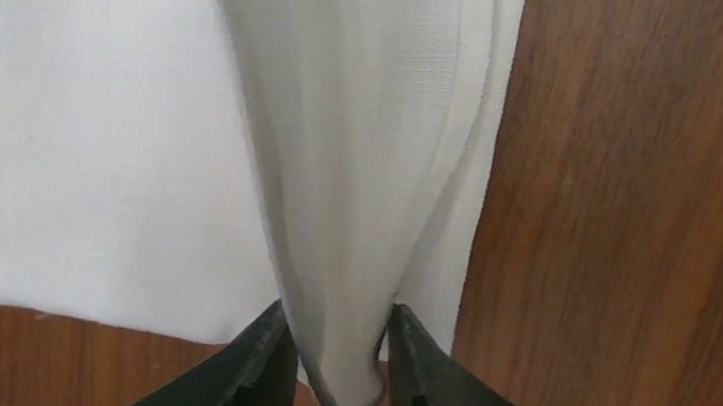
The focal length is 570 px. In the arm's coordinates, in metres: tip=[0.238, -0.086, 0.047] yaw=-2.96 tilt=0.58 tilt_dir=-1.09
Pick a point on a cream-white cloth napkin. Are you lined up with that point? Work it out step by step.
Cream-white cloth napkin: at (201, 94)
Going straight down, the gripper lands at: (355, 290)
Gap right in the image: about -0.051 m
Gap up in the image: about 0.053 m
Image right, in the arm's axes = (cos(yaw), sin(yaw)) = (cos(-2.96), sin(-2.96)) = (-0.984, -0.181)
Image up, in the arm's axes = (-sin(yaw), cos(yaw)) = (0.181, -0.984)
Move = gap right * image right + gap up * image up = -0.051 * (-0.984, -0.181) + 0.053 * (0.181, -0.984) = (0.060, -0.043) m
Target = tip + move = (0.238, -0.086) + (0.060, -0.043) = (0.298, -0.129) m
Distance to move = sqrt(0.060^2 + (-0.043)^2) = 0.074 m
Lined up (within 0.02 m)? 0.074 >= 0.02, so no
